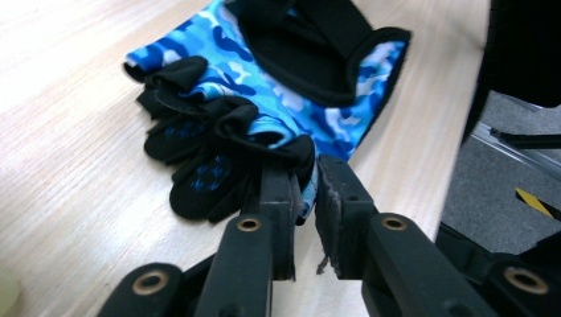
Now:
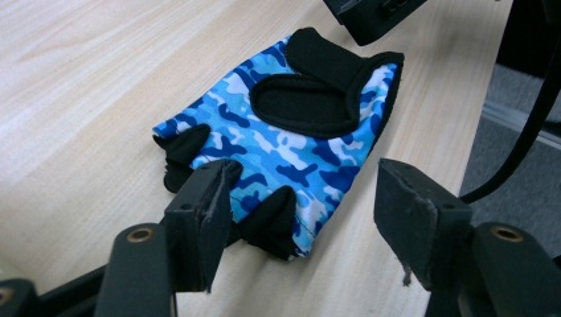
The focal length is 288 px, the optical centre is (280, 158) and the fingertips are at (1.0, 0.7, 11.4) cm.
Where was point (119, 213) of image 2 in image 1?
[89, 177]
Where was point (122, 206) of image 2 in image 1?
[93, 170]
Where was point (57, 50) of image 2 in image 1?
out of view
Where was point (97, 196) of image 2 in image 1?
[63, 157]
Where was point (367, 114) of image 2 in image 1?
[365, 90]
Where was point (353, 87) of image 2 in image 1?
[356, 57]
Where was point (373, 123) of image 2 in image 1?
[373, 101]
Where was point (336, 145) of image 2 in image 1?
[332, 117]
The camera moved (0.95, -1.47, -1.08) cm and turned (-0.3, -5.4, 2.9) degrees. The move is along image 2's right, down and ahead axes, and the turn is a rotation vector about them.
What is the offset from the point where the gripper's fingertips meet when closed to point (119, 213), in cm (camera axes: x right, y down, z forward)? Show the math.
In image 1: (89, 177)
Lens distortion: small
Without the rotation = (89, 177) rotated by (0.3, 5.4, -2.9) degrees = (127, 183)
Disparity in y = 183 - 213 = -30 px
Pixels from centre = 183 - 158 = 25 px
Depth = (focal length · move down - pixels from centre · move ahead) / disparity = (288 · (-1.47) - 25 · (-1.08)) / (-30) = (-423.36 - (-27)) / (-30) = -396.36 / (-30) = 13.2 cm
Right of the camera = (x - centre x) · depth / focal length = (119 - 280) · 13.2 / 288 = -7.4 cm
Down from the camera = (y - centre y) · depth / focal length = (213 - 158) · 13.2 / 288 = 2.5 cm
Offset = (right, down, depth) - fingertips = (-7.4, 2.5, 13.2) - (1.0, 0.7, 11.4) = (-8.4, 1.8, 1.8) cm
Between the fingers? no
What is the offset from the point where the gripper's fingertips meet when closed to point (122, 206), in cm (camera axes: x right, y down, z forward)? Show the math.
In image 1: (93, 170)
Lens distortion: small
Without the rotation = (93, 170) rotated by (0.3, 5.4, -2.9) degrees = (130, 176)
Disparity in y = 176 - 206 = -30 px
Pixels from centre = 176 - 158 = 18 px
Depth = (focal length · move down - pixels from centre · move ahead) / disparity = (288 · (-1.47) - 18 · (-1.08)) / (-30) = (-423.36 - (-19.44)) / (-30) = -403.92 / (-30) = 13.5 cm
Right of the camera = (x - centre x) · depth / focal length = (122 - 280) · 13.5 / 288 = -7.4 cm
Down from the camera = (y - centre y) · depth / focal length = (206 - 158) · 13.5 / 288 = 2.2 cm
Offset = (right, down, depth) - fingertips = (-7.4, 2.2, 13.5) - (1.0, 0.7, 11.4) = (-8.4, 1.5, 2.1) cm
Between the fingers? no
